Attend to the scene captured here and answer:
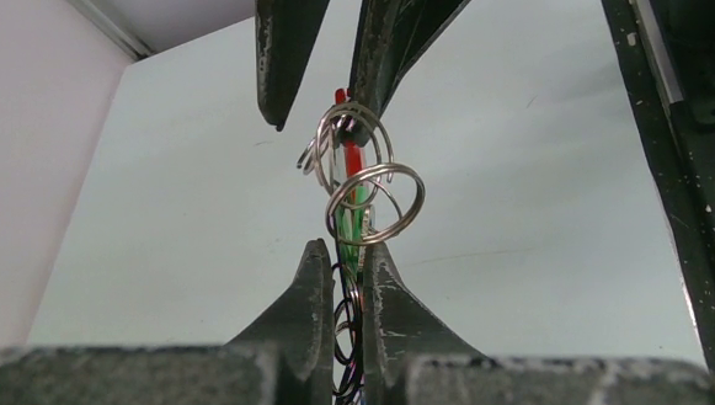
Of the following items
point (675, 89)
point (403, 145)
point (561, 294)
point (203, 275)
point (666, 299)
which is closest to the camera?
point (666, 299)

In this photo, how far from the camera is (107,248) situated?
2.166ft

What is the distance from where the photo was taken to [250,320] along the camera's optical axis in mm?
512

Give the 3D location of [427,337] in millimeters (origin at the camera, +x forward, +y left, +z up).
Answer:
(81, -11, -21)

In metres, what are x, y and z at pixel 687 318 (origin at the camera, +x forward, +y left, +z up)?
(0.355, -0.222, -0.078)

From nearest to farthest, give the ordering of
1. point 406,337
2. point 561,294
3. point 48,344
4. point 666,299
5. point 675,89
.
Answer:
1. point 406,337
2. point 666,299
3. point 561,294
4. point 675,89
5. point 48,344

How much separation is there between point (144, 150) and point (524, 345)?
0.563 metres

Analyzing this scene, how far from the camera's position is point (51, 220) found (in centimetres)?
70.9

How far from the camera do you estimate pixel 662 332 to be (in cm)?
35.7

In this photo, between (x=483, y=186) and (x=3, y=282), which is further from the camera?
(x=3, y=282)

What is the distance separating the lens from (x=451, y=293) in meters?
0.437

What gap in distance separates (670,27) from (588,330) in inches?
10.29

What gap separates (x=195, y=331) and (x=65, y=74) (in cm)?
47.7

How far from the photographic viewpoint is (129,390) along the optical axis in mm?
33

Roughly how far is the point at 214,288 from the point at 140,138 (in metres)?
0.310

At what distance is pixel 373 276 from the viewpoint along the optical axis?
11.4cm

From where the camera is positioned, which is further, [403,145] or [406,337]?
[403,145]

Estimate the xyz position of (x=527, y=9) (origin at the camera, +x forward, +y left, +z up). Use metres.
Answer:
(0.546, -0.178, 0.202)

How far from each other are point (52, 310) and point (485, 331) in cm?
53.2

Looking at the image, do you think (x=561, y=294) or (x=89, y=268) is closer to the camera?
(x=561, y=294)

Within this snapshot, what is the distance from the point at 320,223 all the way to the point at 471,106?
18.9 centimetres

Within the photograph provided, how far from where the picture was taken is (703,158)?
0.394m

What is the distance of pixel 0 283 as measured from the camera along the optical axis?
63.6 centimetres
